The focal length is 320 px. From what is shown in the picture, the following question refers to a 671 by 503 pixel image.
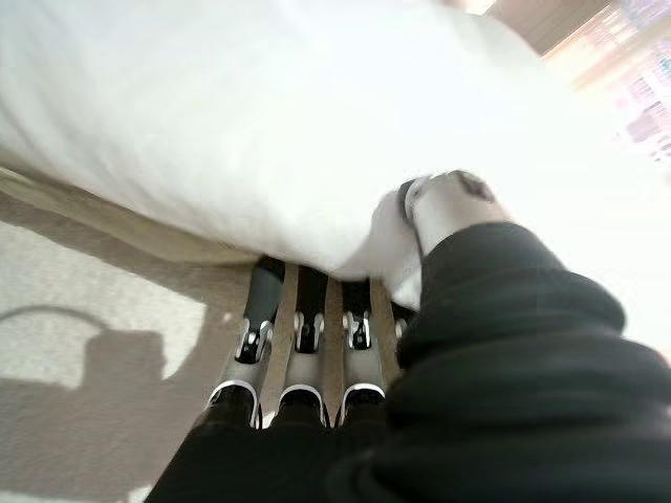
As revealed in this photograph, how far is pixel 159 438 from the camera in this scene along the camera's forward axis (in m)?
0.127

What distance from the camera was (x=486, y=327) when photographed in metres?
0.048

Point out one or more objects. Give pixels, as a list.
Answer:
- duvet (262,126)

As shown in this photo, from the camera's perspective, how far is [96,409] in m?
0.128
